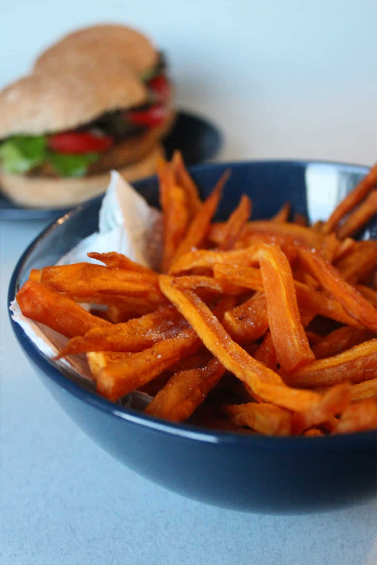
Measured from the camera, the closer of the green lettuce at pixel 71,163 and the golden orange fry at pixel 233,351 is the golden orange fry.
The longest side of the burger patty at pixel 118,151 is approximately 11.2 centimetres.
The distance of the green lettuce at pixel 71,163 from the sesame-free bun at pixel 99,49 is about 10.3 centimetres.
